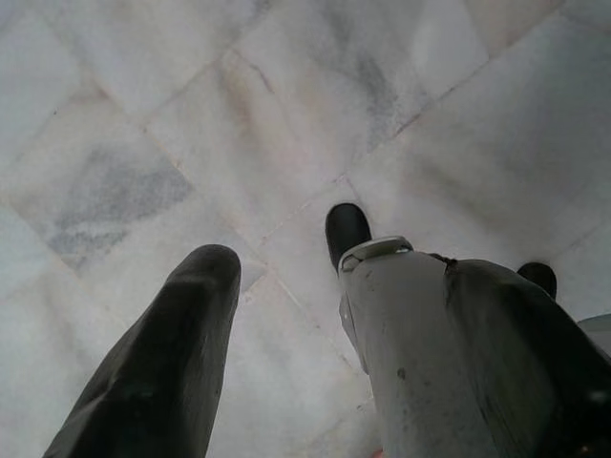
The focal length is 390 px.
> Tell me the distance from the viewpoint to point (53, 320).
Approx. 66cm
> Measure point (53, 320) to point (368, 91), straight line.
Approx. 65cm
> Estimate depth: point (307, 87).
Approx. 63cm
> depth from camera for point (22, 41)
Approx. 64cm
